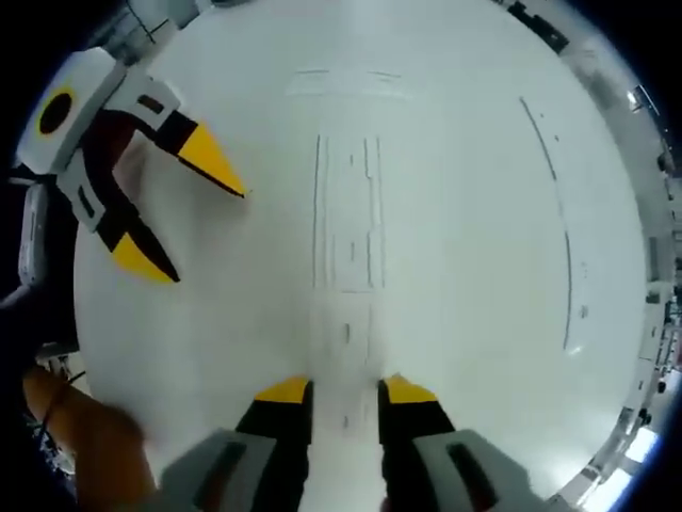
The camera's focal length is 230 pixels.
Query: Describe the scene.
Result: A wide-angle view shows a white surface with a long, pale, slotted piece in the middle and a thin curved line to the right. Two black and yellow fingers reach in from the bottom, and another similar gripper is open at the upper left. Part of a person's arm shows at the lower left, with a cluttered room around the edges.
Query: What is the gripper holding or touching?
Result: The near gripper's yellow-tipped fingers are on either side of the end of a long, pale, slotted piece, but it's unclear whether they're gripping it.
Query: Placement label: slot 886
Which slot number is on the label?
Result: The label gives slot 886.
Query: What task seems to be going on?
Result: A pale, flat, slotted piece seems to be being handled or positioned on a white surface, though the exact task isn't clear.
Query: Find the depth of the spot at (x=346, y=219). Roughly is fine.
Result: 5 inches
